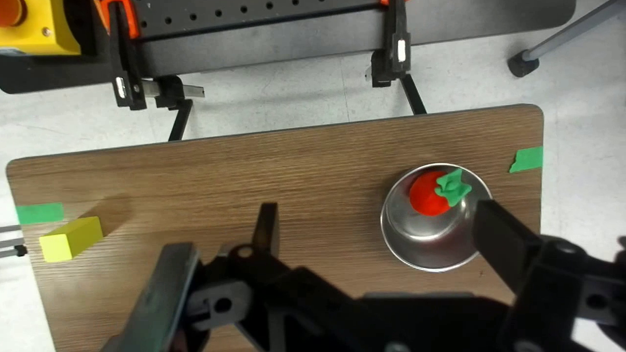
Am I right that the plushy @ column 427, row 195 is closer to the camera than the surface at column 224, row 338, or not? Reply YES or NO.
YES
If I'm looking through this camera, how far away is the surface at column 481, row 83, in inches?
I'd estimate 43in.
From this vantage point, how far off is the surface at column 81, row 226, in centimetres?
42cm or so.
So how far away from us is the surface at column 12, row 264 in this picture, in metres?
I'd estimate 1.26m.
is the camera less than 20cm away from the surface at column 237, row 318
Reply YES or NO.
YES
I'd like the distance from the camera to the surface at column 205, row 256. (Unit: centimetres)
That's 45cm.
